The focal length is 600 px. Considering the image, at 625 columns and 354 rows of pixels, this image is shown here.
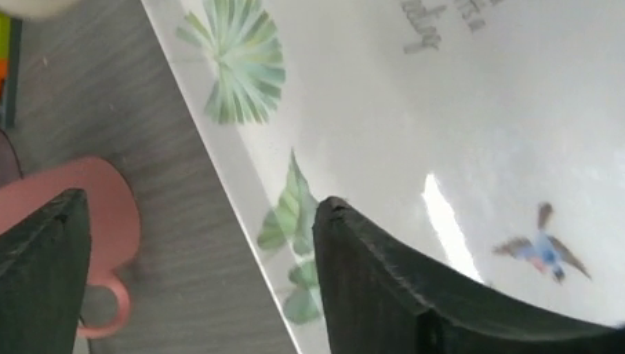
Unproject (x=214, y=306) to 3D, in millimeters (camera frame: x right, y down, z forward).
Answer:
(-62, 81, 373)

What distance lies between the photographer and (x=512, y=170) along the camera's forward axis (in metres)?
0.245

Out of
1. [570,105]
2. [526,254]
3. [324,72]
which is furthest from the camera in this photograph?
[324,72]

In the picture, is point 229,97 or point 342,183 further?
point 229,97

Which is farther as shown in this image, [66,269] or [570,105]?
[570,105]

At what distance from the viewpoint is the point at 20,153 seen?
45.3 cm

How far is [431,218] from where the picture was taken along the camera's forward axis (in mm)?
270

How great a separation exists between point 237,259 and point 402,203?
0.117 metres

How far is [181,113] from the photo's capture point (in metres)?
0.342

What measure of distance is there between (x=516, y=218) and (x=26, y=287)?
0.202 meters

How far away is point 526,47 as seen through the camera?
0.229 meters

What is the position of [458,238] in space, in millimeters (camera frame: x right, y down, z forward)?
(60, 26, 267)

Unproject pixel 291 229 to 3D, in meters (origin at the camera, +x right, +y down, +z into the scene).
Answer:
(-0.012, 0.027, 0.315)

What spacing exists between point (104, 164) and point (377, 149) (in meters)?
0.203

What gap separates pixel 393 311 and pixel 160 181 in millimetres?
301

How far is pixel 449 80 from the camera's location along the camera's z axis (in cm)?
24.7

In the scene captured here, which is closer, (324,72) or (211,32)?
(324,72)

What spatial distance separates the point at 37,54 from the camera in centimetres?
40.4

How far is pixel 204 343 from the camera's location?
38.8 centimetres

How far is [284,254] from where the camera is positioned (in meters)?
0.318

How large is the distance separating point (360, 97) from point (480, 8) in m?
0.062

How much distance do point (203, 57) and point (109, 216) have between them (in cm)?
12.9

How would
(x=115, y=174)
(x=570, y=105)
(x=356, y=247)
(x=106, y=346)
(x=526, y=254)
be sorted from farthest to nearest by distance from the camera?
1. (x=106, y=346)
2. (x=115, y=174)
3. (x=526, y=254)
4. (x=570, y=105)
5. (x=356, y=247)
